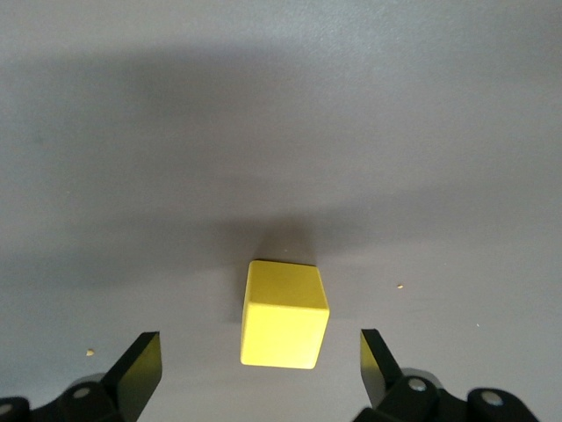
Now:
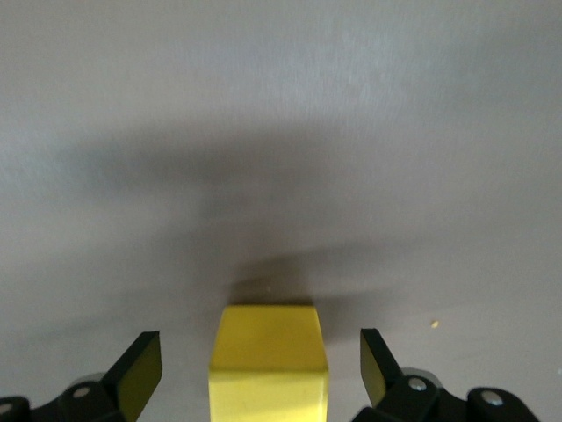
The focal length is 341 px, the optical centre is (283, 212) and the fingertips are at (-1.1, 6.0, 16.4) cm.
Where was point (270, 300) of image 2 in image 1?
[284, 258]
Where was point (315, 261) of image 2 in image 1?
[323, 234]
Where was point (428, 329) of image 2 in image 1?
[395, 290]
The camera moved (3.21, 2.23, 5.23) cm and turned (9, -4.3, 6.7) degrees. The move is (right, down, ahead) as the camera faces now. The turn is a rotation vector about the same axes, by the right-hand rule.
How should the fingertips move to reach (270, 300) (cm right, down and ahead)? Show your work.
In image 1: (284, 258)
Lens distortion: small
With the camera's turn undone = (284, 258) rotated by (-9, 4.3, -6.7) degrees = (319, 312)
Parallax in x = 319 − 270 = 49 px
Pixels from centre = 319 − 283 = 36 px
Depth = (focal length × move right − pixels from centre × move ahead) ÷ parallax = (341 × 3.21 − 36 × 5.23) ÷ 49 = (1094.61 − 188.28) ÷ 49 = 906.33 ÷ 49 = 18.5 cm
Right of the camera = (x − centre x) × depth ÷ focal length = (270 − 283) × 18.5 ÷ 341 = -0.7 cm
Down from the camera = (y − centre y) × depth ÷ focal length = (300 − 212) × 18.5 ÷ 341 = 4.8 cm
From the fingertips = (right, down, depth) − fingertips = (-0.7, 4.8, 18.5) − (-1.1, 6.0, 16.4) = (0.4, -1.2, 2.1) cm
Is that point where the fingertips would close? no
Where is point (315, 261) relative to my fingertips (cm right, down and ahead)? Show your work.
In image 1: (323, 234)
Lens distortion: small
With the camera's turn undone = (323, 234) rotated by (-9, 4.3, -6.7) degrees = (356, 283)
Parallax in x = 356 − 315 = 41 px
Pixels from centre = 356 − 283 = 73 px
Depth = (focal length × move right − pixels from centre × move ahead) ÷ parallax = (341 × 3.21 − 73 × 5.23) ÷ 41 = (1094.61 − 381.79) ÷ 41 = 712.82 ÷ 41 = 17.4 cm
Right of the camera = (x − centre x) × depth ÷ focal length = (315 − 283) × 17.4 ÷ 341 = 1.6 cm
Down from the camera = (y − centre y) × depth ÷ focal length = (261 − 212) × 17.4 ÷ 341 = 2.5 cm
From the fingertips = (right, down, depth) − fingertips = (1.6, 2.5, 17.4) − (-1.1, 6.0, 16.4) = (2.7, -3.5, 1.0) cm
Is that point where the fingertips would close? no
